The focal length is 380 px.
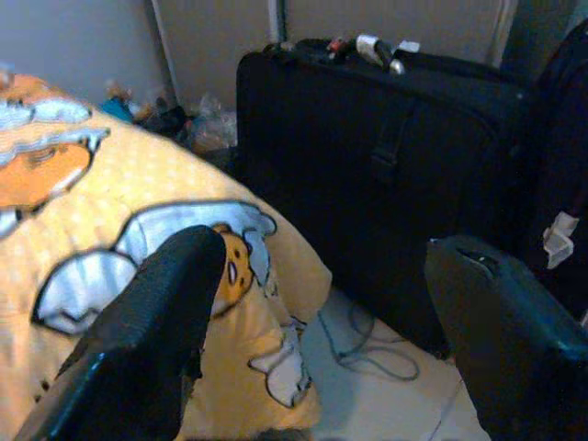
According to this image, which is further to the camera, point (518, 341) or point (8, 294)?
point (8, 294)

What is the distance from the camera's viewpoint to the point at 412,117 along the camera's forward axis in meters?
0.616

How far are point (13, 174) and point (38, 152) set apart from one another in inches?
1.89

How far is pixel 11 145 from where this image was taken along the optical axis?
0.482 metres

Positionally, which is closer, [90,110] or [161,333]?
[161,333]

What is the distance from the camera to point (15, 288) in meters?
0.331

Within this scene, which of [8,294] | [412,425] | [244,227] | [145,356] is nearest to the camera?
[145,356]

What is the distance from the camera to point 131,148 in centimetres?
49.4

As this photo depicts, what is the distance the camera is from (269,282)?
0.509m

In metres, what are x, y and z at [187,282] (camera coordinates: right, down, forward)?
(-0.022, 0.013, 0.075)

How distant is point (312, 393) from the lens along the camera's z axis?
1.915ft

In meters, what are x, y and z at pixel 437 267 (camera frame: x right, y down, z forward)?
(0.034, 0.012, 0.091)

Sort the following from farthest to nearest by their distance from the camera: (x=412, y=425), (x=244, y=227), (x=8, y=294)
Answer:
(x=412, y=425) > (x=244, y=227) > (x=8, y=294)

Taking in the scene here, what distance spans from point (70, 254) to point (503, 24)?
789mm

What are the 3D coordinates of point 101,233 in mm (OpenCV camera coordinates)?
(-198, 14, 377)

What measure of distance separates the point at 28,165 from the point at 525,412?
1.755 ft

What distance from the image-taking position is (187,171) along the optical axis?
471 millimetres

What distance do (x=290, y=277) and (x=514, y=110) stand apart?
0.423 meters

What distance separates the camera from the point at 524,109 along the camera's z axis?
578 millimetres

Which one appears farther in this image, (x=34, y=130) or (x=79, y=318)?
(x=34, y=130)

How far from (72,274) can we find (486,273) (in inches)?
14.59

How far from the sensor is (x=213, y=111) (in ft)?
4.067

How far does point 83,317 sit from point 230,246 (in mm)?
169
